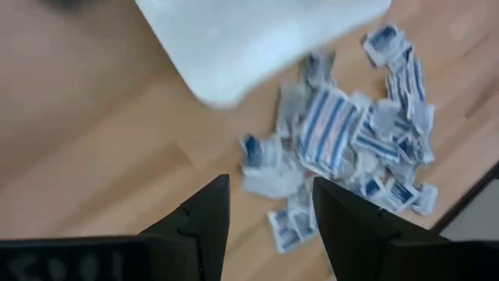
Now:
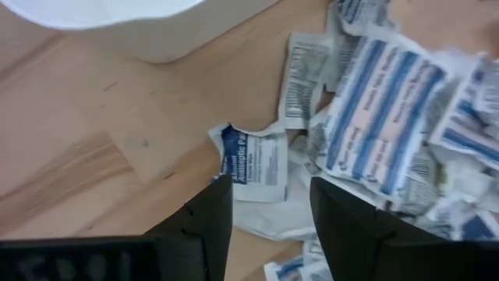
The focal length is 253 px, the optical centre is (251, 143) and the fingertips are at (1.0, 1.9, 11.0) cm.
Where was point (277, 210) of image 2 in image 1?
[276, 181]
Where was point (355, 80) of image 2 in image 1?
[315, 111]
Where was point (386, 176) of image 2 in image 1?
[331, 160]
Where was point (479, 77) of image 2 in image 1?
[371, 110]
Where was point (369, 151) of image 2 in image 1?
[323, 148]
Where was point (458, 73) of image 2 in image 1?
[362, 108]
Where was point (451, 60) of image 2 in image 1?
[359, 101]
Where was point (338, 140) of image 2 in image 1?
[307, 142]
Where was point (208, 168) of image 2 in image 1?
[237, 160]
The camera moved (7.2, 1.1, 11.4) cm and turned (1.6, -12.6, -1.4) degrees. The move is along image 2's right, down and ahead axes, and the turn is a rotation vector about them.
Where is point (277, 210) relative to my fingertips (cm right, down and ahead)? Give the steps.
In image 1: (276, 181)
Lens distortion: small
Without the rotation = (276, 181) rotated by (-1.6, 12.6, 1.4) degrees = (334, 192)
Parallax in x = 334 - 277 = 57 px
Pixels from centre = 334 - 251 = 83 px
Depth = (focal length · move right - pixels from centre · move ahead) / parallax = (253 · 7.2 - 83 · 11.4) / 57 = (1821.6 - 946.2) / 57 = 875.4 / 57 = 15.4 cm
Right of the camera = (x - centre x) · depth / focal length = (277 - 251) · 15.4 / 253 = 1.6 cm
Down from the camera = (y - centre y) · depth / focal length = (210 - 143) · 15.4 / 253 = 4.1 cm
Offset = (right, down, depth) - fingertips = (1.6, 4.1, 15.4) - (1.0, 1.9, 11.0) = (0.6, 2.2, 4.4) cm
If I closed now, would that point be between the fingertips? no
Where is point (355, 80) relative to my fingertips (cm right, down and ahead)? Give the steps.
In image 1: (315, 111)
Lens distortion: small
Without the rotation = (315, 111) rotated by (-1.6, 12.6, 1.4) degrees = (379, 118)
Parallax in y = 118 - 80 = 38 px
Pixels from centre = 118 - 143 = -25 px
Depth = (focal length · move down - pixels from centre · move ahead) / parallax = (253 · 1.1 - (-25) · 11.4) / 38 = (278.3 - (-285)) / 38 = 563.3 / 38 = 14.8 cm
Right of the camera = (x - centre x) · depth / focal length = (355 - 251) · 14.8 / 253 = 6.1 cm
Down from the camera = (y - centre y) · depth / focal length = (80 - 143) · 14.8 / 253 = -3.7 cm
Offset = (right, down, depth) - fingertips = (6.1, -3.7, 14.8) - (1.0, 1.9, 11.0) = (5.1, -5.6, 3.8) cm
If I closed now, would that point be between the fingertips? no
